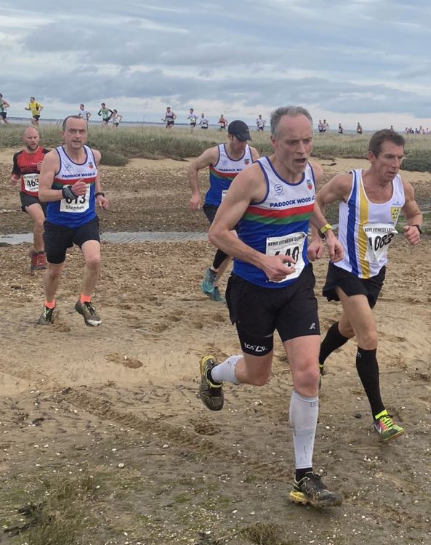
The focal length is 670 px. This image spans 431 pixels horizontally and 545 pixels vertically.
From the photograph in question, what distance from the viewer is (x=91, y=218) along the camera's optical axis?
7.04m

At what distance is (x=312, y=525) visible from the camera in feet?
12.3

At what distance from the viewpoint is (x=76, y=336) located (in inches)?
275

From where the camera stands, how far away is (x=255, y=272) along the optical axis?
4.14m

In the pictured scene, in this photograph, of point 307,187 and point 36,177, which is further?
point 36,177

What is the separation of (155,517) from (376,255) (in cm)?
246

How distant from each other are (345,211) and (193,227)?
9.87 m

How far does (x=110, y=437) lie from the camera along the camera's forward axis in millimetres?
4922

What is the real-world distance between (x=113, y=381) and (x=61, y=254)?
5.53ft

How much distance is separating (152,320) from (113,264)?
115 inches

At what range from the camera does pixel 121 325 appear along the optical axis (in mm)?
7328

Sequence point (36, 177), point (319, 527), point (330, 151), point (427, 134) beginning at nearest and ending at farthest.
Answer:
1. point (319, 527)
2. point (36, 177)
3. point (330, 151)
4. point (427, 134)

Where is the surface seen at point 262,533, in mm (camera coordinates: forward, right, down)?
(3604, 254, 1400)

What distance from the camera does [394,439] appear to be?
4.83 meters

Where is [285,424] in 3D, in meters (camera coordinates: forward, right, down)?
(5.17, 0.54, 1.17)

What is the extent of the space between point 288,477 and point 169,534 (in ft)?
3.21

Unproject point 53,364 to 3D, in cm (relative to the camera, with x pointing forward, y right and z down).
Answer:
(625, -151, 86)

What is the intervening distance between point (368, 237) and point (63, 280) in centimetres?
542

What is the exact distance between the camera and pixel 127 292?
8711mm

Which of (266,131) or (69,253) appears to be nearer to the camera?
(69,253)

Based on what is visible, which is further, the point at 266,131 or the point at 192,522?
the point at 266,131

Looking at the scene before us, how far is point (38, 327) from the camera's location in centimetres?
723

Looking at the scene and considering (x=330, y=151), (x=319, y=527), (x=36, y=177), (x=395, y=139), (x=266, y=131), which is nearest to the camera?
(x=319, y=527)
